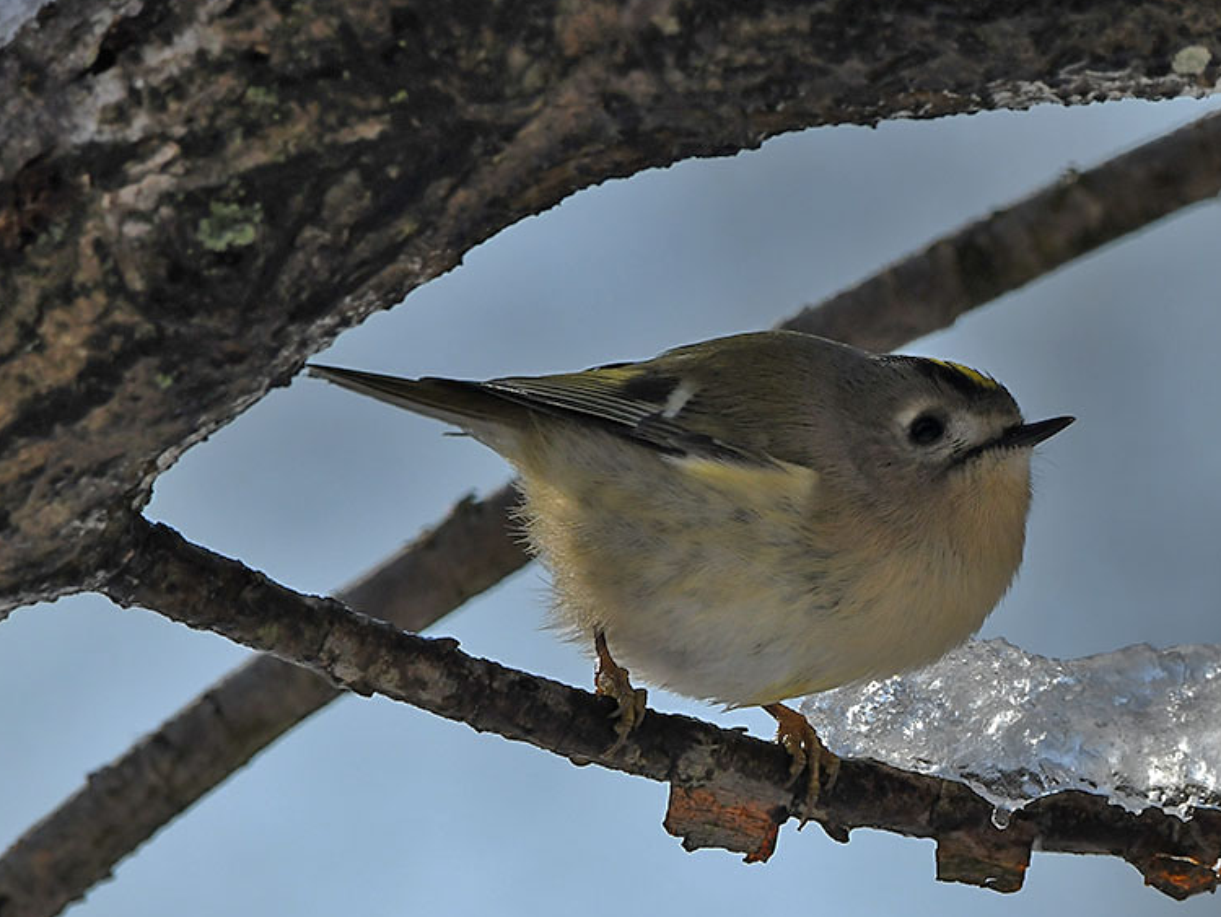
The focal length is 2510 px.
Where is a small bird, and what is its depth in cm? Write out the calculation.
Pixel: (759, 508)
Endpoints: (308, 370), (1019, 543)
Span in pixels = √((1019 − 308)² + (543 − 370)²) = 732 px
True span ≈ 7.8 cm
Depth = focal length × true span / span in pixels = 2510 × 7.8 / 732 = 26.7 cm
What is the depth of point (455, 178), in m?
0.188
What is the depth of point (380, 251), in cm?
19.0
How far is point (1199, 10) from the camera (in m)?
0.186
